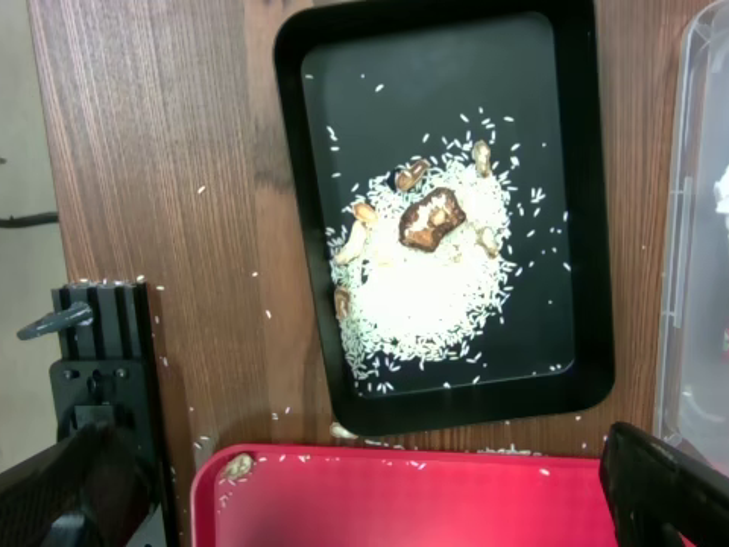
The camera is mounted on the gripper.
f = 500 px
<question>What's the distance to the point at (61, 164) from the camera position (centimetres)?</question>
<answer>33.9 centimetres.</answer>
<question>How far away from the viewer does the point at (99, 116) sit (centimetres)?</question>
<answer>33.2 centimetres.</answer>
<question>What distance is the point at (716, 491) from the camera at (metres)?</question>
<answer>0.066 metres.</answer>
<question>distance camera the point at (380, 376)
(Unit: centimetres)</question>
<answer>36.0 centimetres.</answer>
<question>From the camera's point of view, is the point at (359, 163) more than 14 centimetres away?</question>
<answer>Yep.</answer>
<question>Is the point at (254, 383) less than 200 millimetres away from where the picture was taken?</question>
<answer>Nope.</answer>
